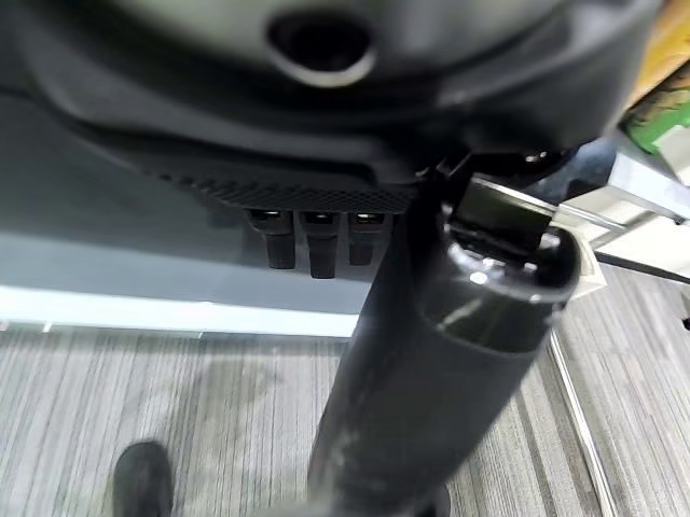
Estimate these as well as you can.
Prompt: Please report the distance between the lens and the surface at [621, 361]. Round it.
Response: About 1.03 metres.

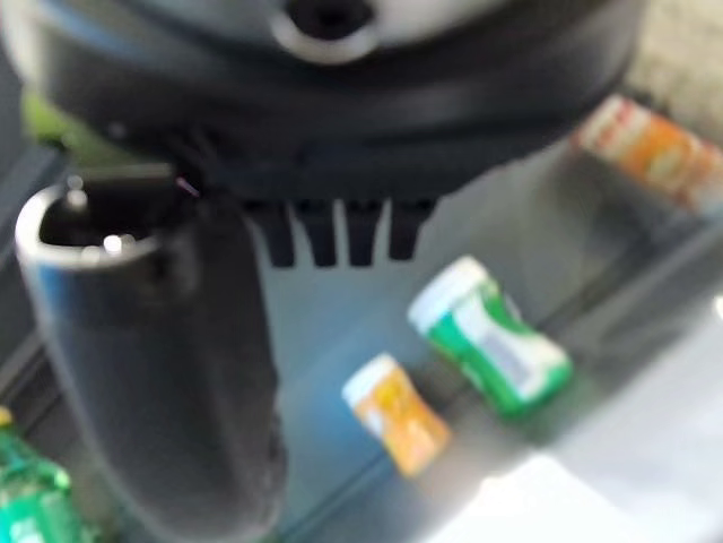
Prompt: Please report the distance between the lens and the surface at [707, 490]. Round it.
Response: About 0.09 metres.

